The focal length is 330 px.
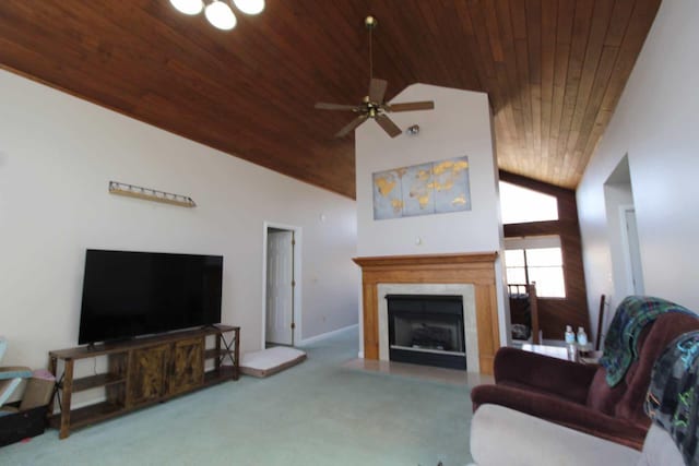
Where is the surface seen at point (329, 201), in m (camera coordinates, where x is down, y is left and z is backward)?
(-0.67, 0.43, -6.96)

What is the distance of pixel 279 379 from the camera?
395 centimetres

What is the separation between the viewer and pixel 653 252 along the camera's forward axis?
2537 mm

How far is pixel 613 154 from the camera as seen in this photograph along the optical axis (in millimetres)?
3590

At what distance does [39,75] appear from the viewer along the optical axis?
9.55ft

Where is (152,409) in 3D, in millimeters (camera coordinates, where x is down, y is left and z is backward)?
(1661, 1851, -3086)

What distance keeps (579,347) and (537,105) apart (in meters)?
3.10

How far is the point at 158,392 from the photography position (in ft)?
10.5

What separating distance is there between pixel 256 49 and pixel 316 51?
2.12 ft

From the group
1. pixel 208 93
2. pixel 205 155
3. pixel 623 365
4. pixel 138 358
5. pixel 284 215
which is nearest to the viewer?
pixel 623 365

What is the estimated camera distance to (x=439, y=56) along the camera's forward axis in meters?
3.88

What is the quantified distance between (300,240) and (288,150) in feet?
5.59

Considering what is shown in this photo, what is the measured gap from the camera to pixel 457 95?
4598mm

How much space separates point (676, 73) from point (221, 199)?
15.2ft

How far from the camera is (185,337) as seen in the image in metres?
3.45

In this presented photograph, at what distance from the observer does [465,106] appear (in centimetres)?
454

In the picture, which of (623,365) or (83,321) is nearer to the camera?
(623,365)

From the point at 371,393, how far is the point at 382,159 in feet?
10.7

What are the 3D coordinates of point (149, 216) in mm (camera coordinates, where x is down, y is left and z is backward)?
(-186, 2278, -3736)

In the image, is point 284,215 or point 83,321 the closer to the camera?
point 83,321

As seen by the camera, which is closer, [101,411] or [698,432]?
[698,432]

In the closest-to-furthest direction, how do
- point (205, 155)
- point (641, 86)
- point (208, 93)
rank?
point (641, 86)
point (208, 93)
point (205, 155)

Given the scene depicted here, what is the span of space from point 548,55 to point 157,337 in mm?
4732
